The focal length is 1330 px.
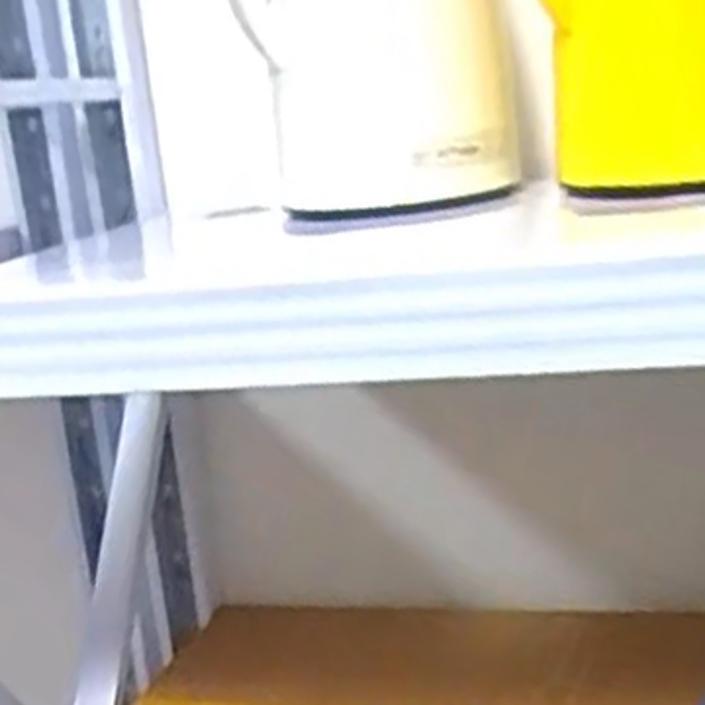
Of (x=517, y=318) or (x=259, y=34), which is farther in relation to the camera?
(x=259, y=34)

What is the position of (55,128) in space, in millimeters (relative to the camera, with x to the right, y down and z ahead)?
(-234, -176, 1065)

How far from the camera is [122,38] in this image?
1.044 m

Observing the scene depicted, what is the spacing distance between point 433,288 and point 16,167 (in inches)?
23.49

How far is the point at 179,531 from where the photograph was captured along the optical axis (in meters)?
1.127

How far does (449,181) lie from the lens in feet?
2.717

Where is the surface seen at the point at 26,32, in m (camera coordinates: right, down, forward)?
(-0.250, -0.243, 1.039)

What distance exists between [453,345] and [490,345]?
1.7cm

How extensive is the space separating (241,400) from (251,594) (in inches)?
7.55

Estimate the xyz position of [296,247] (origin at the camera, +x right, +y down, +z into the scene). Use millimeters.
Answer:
(-38, -70, 901)

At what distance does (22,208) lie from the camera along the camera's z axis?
1082mm

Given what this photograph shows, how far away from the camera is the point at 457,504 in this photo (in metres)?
1.045

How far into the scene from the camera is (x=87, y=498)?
44.18 inches

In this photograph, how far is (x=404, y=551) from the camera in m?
1.085

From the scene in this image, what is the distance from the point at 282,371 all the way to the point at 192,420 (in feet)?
1.580

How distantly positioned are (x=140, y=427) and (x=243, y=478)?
0.096 m

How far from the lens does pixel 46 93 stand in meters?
1.020

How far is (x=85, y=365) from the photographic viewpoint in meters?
0.645

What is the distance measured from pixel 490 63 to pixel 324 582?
47.5 centimetres
